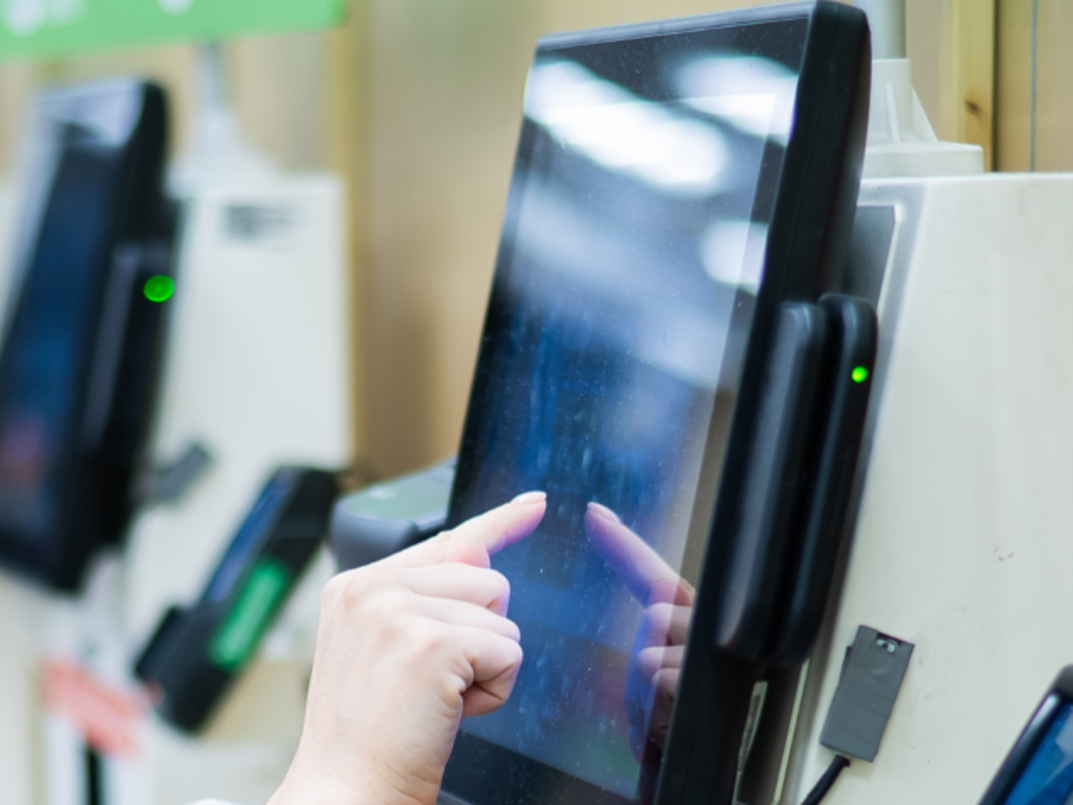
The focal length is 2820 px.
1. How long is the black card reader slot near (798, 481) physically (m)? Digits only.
0.16
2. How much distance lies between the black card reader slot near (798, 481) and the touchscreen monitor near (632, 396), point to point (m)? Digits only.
0.12
